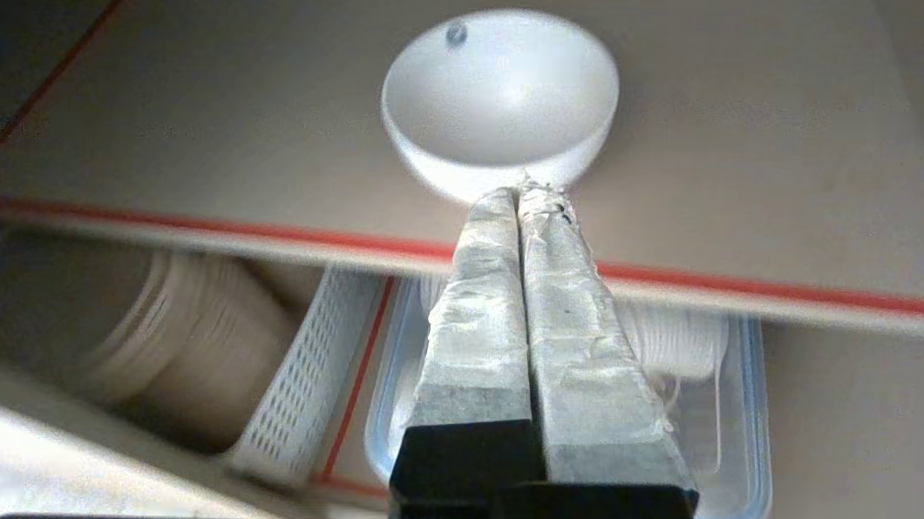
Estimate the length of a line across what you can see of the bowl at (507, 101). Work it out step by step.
True size ≈ 12.2 cm
Endpoints: (384, 123), (618, 83)
Size in the image = √((618 − 384)² + (123 − 83)²) = 237 px
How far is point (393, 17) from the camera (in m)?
0.426
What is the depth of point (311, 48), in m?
0.414
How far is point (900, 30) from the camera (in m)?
0.340
